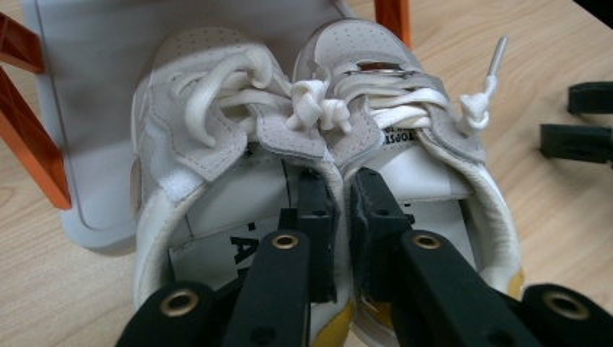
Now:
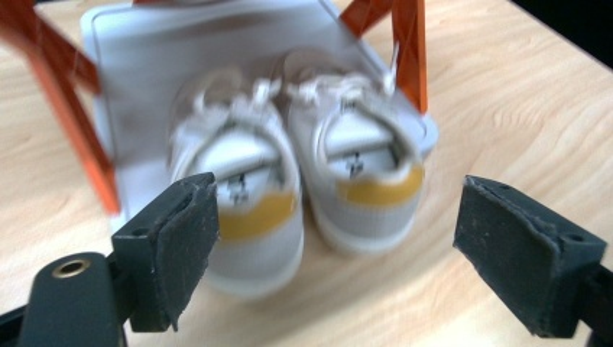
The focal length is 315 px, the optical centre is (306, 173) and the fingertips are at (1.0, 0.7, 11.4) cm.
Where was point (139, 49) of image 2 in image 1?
[88, 17]
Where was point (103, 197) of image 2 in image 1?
[49, 192]
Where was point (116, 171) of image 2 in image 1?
[65, 159]
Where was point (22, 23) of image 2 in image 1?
out of view
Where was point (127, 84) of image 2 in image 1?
[77, 58]
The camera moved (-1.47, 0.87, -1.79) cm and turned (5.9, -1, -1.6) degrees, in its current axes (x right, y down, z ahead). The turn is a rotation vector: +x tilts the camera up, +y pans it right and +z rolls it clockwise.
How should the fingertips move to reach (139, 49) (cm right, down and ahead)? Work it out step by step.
Match in image 1: (88, 17)
Lens distortion: small
Corrected for the turn = (88, 17) rotated by (-5.9, 1, 1.6) degrees = (109, 52)
Shift in x = 109 − 139 = -30 px
Pixels from centre = 109 − 306 = -197 px
Depth = (focal length × move right − pixels from centre × move ahead) / shift = (315 × (-1.47) − (-197) × (-1.79)) / (-30) = (-463.05 − 352.63) / (-30) = -815.68 / (-30) = 27.2 cm
Right of the camera ≈ -14.6 cm
Down from the camera ≈ -10.8 cm
Offset = (right, down, depth) − fingertips = (-14.6, -10.8, 27.2) − (1.0, 0.7, 11.4) = (-15.6, -11.5, 15.8) cm
If I closed now, would that point be between the fingertips? no
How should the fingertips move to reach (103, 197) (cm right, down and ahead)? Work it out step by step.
Match in image 1: (49, 192)
Lens distortion: small
Corrected for the turn = (49, 192) rotated by (-5.9, 1, 1.6) degrees = (55, 217)
Shift in x = 55 − 103 = -48 px
Pixels from centre = 55 − 306 = -251 px
Depth = (focal length × move right − pixels from centre × move ahead) / shift = (315 × (-1.47) − (-251) × (-1.79)) / (-48) = (-463.05 − 449.29) / (-48) = -912.34 / (-48) = 19.0 cm
Right of the camera ≈ -12.4 cm
Down from the camera ≈ 1.4 cm
Offset = (right, down, depth) − fingertips = (-12.4, 1.4, 19.0) − (1.0, 0.7, 11.4) = (-13.4, 0.7, 7.6) cm
If I closed now, would that point be between the fingertips? no
